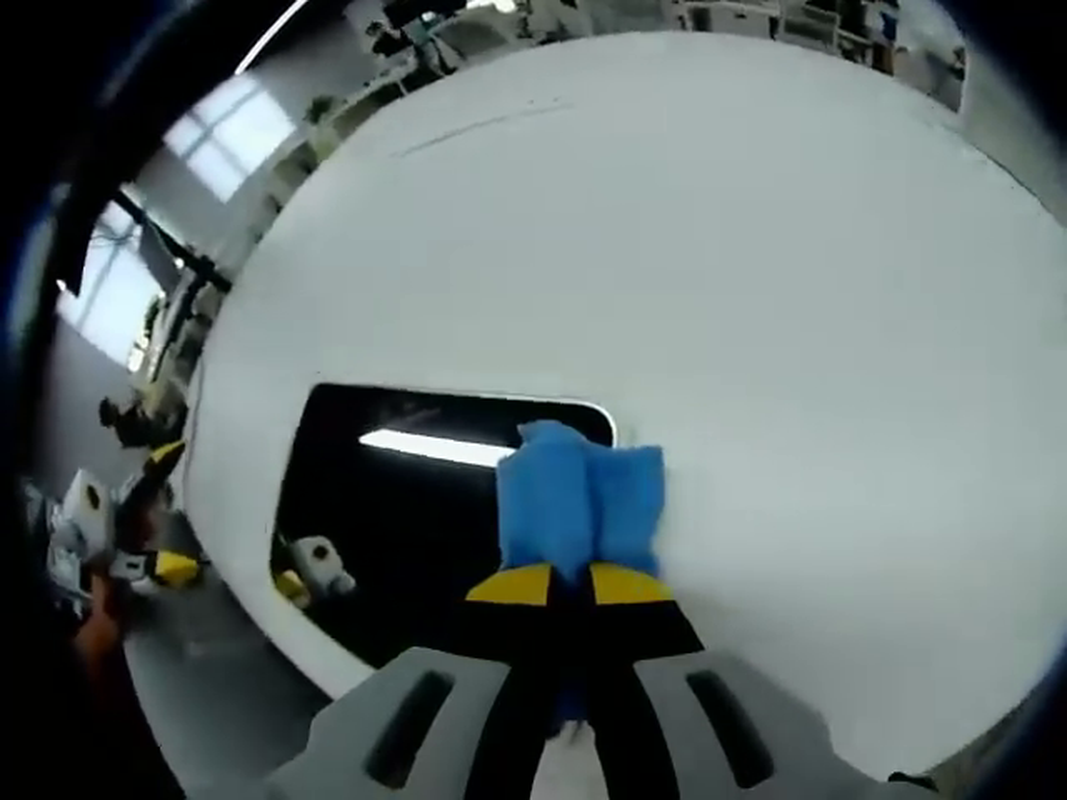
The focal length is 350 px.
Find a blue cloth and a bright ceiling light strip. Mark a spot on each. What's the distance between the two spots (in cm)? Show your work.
Blue cloth: pixel (579, 500), depth: about 11.1 cm
Bright ceiling light strip: pixel (457, 450), depth: about 16.4 cm
Offset across the image: about 5.5 cm
Depth offset = 16.4 - 11.1 = 5.3 cm
Total distance = sqrt(offset across the image^2 + depth offset^2) = sqrt(5.5^2 + 5.3^2) = 7.6 cm
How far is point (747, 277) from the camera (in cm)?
15.9
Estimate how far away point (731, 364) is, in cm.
14.6
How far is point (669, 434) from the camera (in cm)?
14.4
